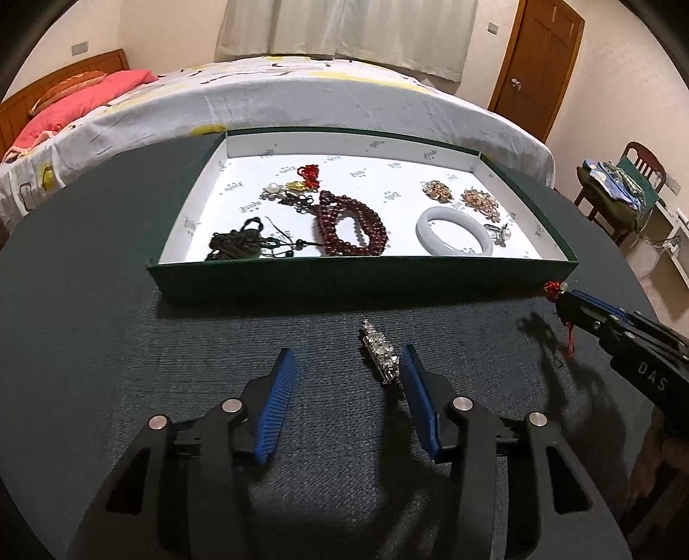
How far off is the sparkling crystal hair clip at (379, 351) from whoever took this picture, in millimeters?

The camera is 130 mm from the sparkling crystal hair clip at (379, 351).

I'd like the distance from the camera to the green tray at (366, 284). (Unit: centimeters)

Maybe 14.7 cm.

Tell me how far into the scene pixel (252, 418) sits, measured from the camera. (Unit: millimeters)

Roughly 67 mm.

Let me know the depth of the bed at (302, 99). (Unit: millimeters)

Around 384 mm.

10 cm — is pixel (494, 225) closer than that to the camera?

No.

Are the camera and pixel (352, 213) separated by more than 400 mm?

No.

